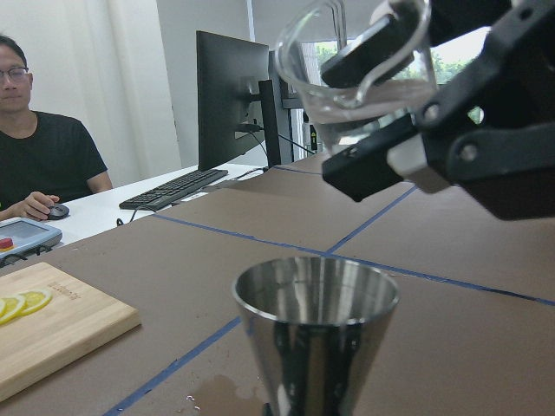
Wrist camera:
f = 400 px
Q: So how far away from us is the surface at x=113, y=298 in this picture?
A. 1741 mm B. 452 mm C. 230 mm D. 887 mm
A: B
Q: So how far away from us is the surface at x=87, y=271 in this picture?
A. 566 mm B. 816 mm
A: A
Q: So how far away from us is the surface at x=131, y=216 in this picture?
A. 3860 mm B. 1146 mm C. 2575 mm D. 1718 mm
A: B
Q: So how far away from us is the surface at x=137, y=315 in this picture?
A. 214 mm B. 424 mm C. 55 mm D. 108 mm
A: B
Q: So how far away from us is the surface at x=473, y=341 in this picture?
A. 765 mm B. 170 mm C. 361 mm
A: C
Q: So how far away from us is the surface at x=329, y=130 in this picture?
A. 28 mm B. 62 mm C. 135 mm D. 13 mm
A: C
Q: What's the distance to the surface at x=327, y=276 from the camera position?
A. 85 mm B. 140 mm
A: B
